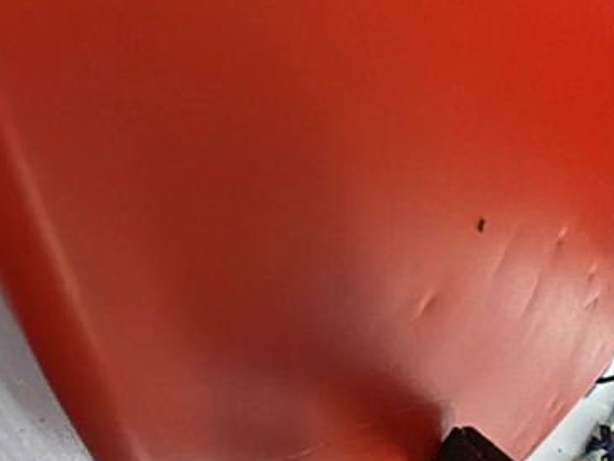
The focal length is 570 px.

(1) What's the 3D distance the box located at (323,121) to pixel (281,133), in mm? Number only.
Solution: 9
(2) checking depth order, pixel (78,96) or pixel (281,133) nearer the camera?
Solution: pixel (78,96)
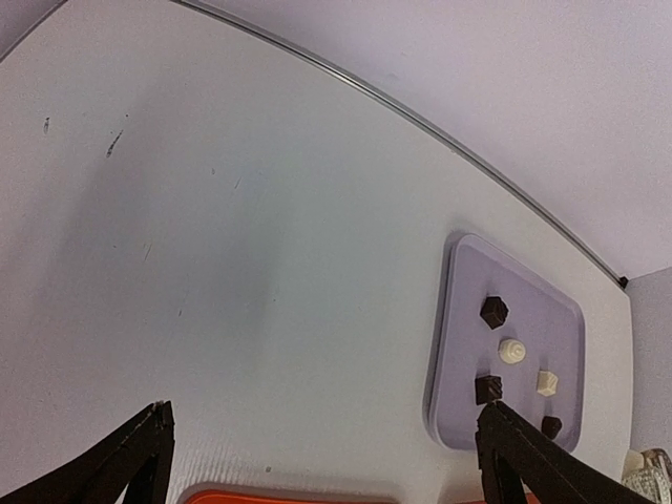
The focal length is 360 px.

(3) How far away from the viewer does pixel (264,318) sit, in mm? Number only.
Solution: 244
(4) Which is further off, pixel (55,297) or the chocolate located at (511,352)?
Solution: chocolate located at (511,352)
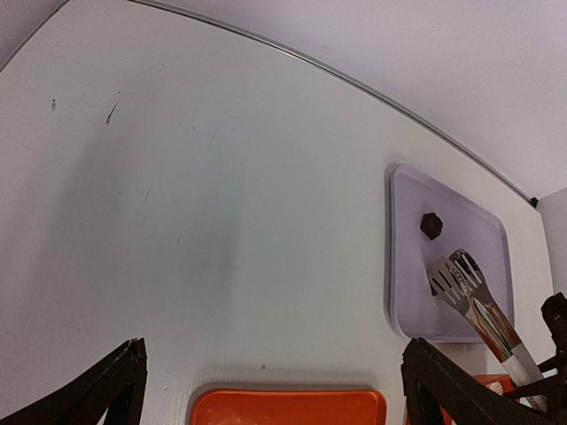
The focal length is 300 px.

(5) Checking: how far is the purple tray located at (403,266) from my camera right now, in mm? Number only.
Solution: 315
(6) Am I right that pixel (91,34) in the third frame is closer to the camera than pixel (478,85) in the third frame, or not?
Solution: Yep.
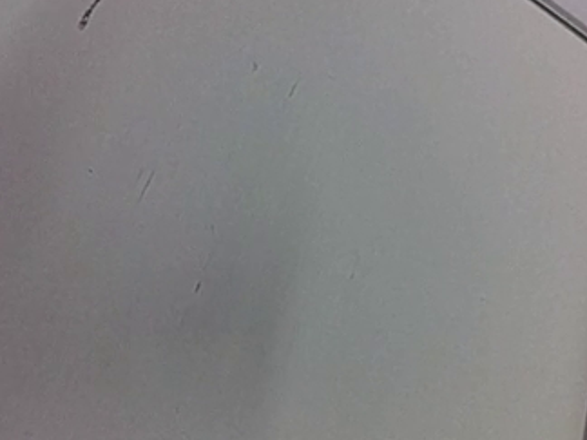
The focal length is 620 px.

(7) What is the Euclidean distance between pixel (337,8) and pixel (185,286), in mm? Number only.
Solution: 175
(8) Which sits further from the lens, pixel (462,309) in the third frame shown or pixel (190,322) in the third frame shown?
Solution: pixel (462,309) in the third frame shown
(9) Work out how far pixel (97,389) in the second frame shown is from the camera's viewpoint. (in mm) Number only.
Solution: 178
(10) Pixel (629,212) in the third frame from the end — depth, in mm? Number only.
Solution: 467
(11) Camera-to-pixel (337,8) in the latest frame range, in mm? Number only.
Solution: 319
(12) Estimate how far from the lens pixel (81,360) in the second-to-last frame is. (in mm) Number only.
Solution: 168
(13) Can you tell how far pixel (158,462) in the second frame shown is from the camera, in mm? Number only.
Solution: 81
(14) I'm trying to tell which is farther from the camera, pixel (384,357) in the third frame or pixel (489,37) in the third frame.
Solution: pixel (489,37) in the third frame
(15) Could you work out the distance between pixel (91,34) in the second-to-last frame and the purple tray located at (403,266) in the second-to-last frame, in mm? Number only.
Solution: 451
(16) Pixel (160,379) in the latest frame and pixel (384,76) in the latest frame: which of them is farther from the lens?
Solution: pixel (384,76) in the latest frame
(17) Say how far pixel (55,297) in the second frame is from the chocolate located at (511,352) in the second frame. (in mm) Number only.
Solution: 410
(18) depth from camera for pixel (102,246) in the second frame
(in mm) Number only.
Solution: 207
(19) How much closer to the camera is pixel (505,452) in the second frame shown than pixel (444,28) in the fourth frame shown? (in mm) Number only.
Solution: 272
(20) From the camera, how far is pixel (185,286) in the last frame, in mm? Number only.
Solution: 237
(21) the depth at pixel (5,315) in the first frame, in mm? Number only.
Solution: 100
